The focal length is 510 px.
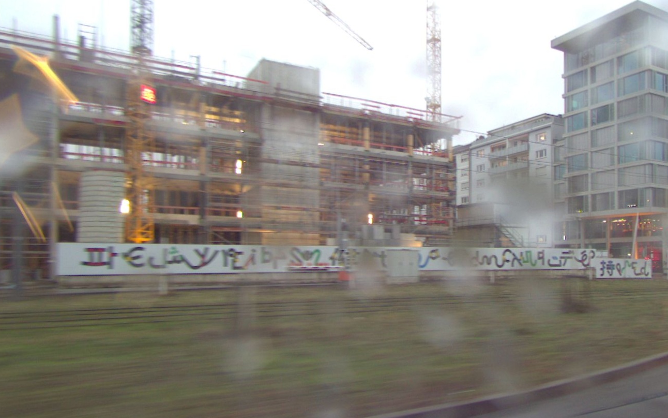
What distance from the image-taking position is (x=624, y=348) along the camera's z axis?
684cm

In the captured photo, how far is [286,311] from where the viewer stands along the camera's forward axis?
1410 centimetres

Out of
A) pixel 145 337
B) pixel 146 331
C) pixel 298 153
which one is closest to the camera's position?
pixel 145 337

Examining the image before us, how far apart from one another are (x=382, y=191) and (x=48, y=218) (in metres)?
31.0

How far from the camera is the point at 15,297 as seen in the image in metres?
20.3

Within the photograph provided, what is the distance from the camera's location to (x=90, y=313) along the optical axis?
1386cm

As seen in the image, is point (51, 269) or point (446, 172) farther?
point (446, 172)

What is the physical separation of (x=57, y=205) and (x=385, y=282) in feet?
88.4

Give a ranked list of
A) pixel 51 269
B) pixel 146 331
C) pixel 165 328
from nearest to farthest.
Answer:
pixel 146 331 < pixel 165 328 < pixel 51 269

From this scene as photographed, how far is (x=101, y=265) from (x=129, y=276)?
72.4 inches

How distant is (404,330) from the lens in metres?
9.37

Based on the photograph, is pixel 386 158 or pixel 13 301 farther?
pixel 386 158

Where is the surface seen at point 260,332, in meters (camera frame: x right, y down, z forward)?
(-1.38, 2.25, 9.67)

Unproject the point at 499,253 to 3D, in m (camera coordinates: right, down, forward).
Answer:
(15.92, 4.05, 47.57)

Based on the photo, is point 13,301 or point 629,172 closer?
point 13,301

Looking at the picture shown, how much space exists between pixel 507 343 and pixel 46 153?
4134cm

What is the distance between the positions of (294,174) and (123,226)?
15789mm

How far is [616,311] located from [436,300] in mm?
6624

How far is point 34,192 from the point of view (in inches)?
1590

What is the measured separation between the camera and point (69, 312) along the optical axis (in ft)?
46.8

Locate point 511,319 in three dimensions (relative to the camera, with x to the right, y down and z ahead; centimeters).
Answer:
(404, 240, 1116)

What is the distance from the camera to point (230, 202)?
5127 centimetres

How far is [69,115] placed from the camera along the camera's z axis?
4190cm
